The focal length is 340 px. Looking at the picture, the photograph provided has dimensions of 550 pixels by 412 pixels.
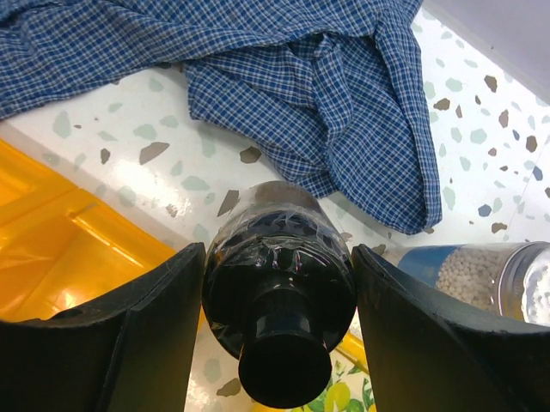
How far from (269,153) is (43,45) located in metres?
0.19

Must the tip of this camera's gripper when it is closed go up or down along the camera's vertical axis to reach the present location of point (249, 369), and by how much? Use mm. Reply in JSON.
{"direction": "down", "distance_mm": 26}

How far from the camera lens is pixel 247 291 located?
117 millimetres

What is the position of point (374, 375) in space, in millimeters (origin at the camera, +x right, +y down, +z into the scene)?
(31, 55, 113)

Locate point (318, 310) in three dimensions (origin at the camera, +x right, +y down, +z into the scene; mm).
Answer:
(13, 35, 120)

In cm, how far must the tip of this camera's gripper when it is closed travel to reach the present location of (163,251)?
11.4

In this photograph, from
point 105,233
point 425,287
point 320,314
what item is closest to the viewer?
point 425,287

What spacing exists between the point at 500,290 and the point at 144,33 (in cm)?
27.8

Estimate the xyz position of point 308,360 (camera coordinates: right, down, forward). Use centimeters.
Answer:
(0.7, 4.1, 9.3)

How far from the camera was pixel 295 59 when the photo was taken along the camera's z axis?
9.48 inches

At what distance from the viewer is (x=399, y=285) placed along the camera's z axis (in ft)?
0.31

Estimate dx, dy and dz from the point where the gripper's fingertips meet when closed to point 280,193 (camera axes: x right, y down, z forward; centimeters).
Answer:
(0.1, -2.7, 3.0)

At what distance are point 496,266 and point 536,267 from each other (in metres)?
0.02

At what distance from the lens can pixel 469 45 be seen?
1.169 ft

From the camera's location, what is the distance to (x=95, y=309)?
7.8cm

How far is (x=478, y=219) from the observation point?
0.33 meters

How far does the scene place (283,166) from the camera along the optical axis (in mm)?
271

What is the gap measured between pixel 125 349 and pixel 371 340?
0.08 meters

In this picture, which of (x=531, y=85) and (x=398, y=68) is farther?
(x=531, y=85)

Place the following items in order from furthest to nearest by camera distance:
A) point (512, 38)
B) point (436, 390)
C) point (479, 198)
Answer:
point (512, 38) → point (479, 198) → point (436, 390)

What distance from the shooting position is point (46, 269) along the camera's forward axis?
0.24m

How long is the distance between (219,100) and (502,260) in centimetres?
20.7

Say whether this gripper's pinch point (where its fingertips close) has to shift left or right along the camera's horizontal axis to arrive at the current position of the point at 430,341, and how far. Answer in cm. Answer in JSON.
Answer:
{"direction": "right", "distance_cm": 3.1}

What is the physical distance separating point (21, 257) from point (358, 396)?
0.26 meters

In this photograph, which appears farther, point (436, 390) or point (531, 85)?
point (531, 85)

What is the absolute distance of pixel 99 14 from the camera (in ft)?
0.83
